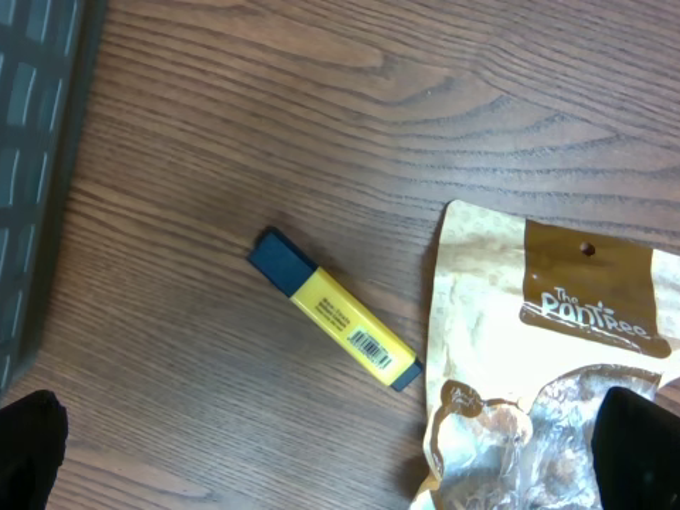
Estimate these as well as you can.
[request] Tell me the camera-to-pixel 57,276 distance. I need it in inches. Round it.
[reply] Approximately 11 in
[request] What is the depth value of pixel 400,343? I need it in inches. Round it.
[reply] Approximately 10 in
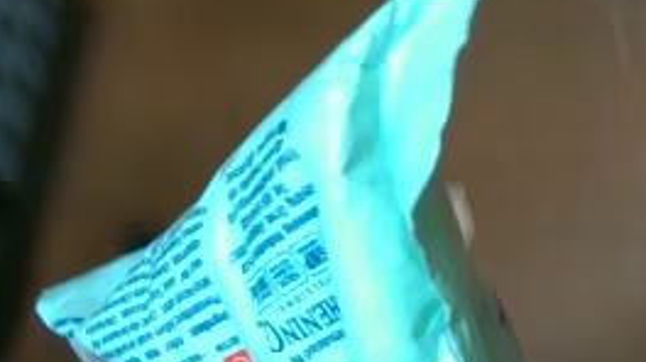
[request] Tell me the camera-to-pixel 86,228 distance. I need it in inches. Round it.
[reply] Approximately 23 in
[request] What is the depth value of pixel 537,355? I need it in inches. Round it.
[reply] Approximately 14 in
